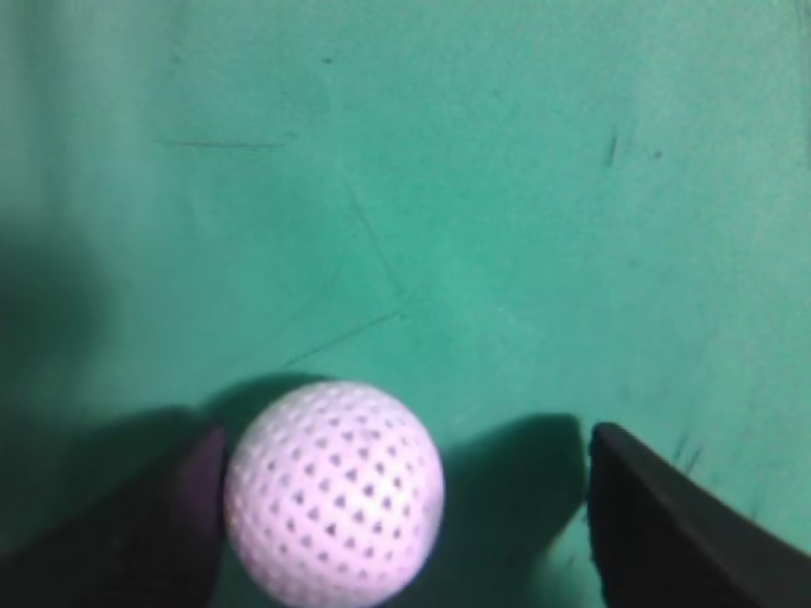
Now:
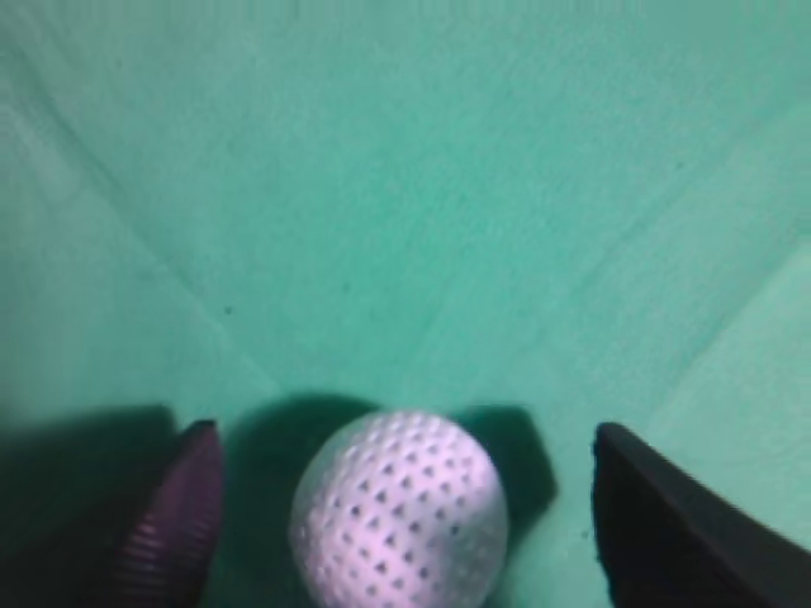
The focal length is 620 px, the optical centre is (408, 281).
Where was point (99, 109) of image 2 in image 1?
out of view
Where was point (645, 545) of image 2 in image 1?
on the gripper
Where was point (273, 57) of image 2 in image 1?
out of view
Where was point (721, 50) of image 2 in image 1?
out of view
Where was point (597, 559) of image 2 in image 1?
on the gripper
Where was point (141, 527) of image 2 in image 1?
on the gripper
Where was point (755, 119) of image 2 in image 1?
out of view
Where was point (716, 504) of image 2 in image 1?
on the gripper
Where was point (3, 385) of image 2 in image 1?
out of view
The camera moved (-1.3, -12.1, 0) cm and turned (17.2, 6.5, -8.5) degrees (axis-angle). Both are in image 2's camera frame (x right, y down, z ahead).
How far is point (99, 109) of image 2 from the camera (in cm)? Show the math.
Same point in image 1: out of view, so can't triangulate
Depth by eye ~ 16.4 cm
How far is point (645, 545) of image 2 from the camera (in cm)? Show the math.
Same point in image 1: it moves with the camera, so can't triangulate
Depth by eye ~ 7.7 cm
